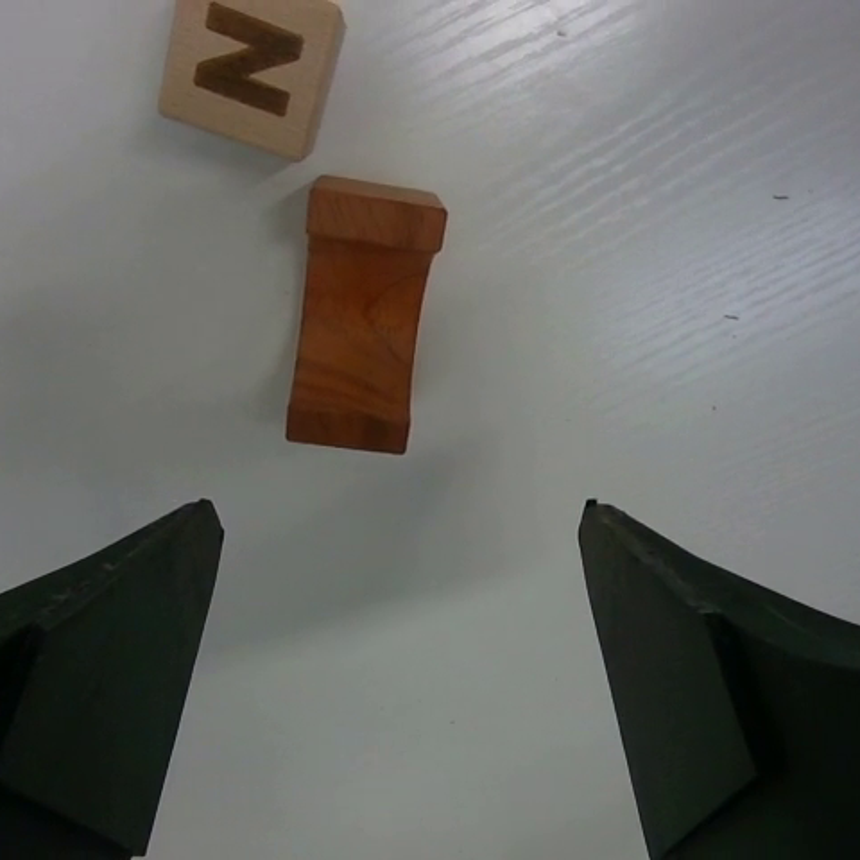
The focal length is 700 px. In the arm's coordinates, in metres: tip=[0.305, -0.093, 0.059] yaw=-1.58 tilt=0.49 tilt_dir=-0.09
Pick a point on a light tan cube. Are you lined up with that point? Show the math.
Light tan cube: pixel (248, 76)
Spot straight below the gripper: (395, 463)
Offset right in the image ≈ -0.027 m
Offset up in the image ≈ 0.087 m
Image right, in the arm's axes = (cos(yaw), sin(yaw)) = (cos(-1.58), sin(-1.58)) = (-0.009, -1.000)
Image up, in the arm's axes = (-sin(yaw), cos(yaw)) = (1.000, -0.009)
Move = offset right · image right + offset up · image up = -0.027 · (-0.009, -1.000) + 0.087 · (1.000, -0.009) = (0.087, 0.026) m
Target = tip + move = (0.305, -0.093) + (0.087, 0.026) = (0.392, -0.067) m
Length of the move = √(0.087² + 0.026²) = 0.091 m
Lined up (within 0.02 m)? 0.091 ≥ 0.02, so no
